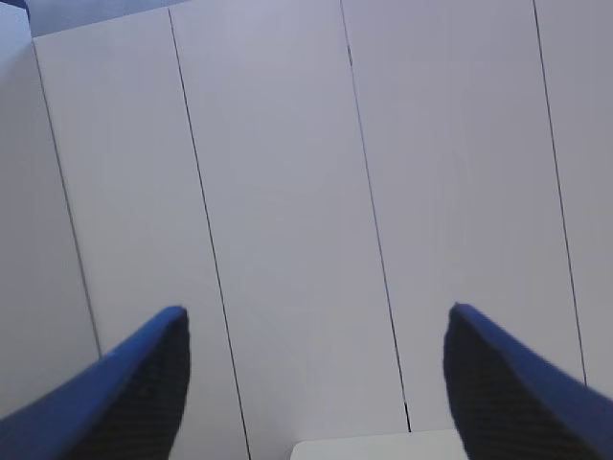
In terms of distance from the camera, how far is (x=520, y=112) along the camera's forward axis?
39.87 inches

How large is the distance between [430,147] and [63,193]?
88.0 cm

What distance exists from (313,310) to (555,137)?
65.4 cm

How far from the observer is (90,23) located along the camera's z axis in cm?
111.5

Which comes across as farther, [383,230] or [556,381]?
[383,230]

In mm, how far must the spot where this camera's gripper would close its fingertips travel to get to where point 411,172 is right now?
970

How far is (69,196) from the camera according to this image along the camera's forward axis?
1166 millimetres

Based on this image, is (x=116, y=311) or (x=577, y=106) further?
(x=116, y=311)

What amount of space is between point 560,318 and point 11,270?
1175 mm

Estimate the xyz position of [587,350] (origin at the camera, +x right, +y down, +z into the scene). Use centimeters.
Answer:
(62.1, 29.9, 105.2)

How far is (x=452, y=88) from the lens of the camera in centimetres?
102.2

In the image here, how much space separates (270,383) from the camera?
116.2cm

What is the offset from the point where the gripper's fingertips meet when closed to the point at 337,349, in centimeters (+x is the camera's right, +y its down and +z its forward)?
(7.0, 28.9, 100.6)

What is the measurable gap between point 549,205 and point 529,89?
0.252m

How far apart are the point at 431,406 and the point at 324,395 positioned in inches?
9.96

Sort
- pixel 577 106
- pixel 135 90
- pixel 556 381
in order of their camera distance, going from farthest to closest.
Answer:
pixel 135 90 → pixel 577 106 → pixel 556 381

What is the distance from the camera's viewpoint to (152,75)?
1105 millimetres

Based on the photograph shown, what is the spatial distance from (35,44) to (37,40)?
1.1cm

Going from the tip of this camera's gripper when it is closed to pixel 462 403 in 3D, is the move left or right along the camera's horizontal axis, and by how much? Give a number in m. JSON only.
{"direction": "right", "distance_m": 0.034}

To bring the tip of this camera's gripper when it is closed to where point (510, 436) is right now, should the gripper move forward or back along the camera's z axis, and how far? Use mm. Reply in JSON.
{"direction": "back", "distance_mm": 36}

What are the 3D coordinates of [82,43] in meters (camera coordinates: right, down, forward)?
(-0.527, -0.403, 1.117)

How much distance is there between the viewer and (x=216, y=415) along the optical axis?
118.5 cm

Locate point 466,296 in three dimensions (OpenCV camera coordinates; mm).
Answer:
(362, 185, 1073)

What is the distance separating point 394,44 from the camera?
102.4 centimetres

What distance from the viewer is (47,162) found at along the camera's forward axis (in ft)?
3.686

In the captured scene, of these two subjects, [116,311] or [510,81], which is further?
[116,311]

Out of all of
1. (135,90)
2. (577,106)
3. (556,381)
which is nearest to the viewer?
(556,381)
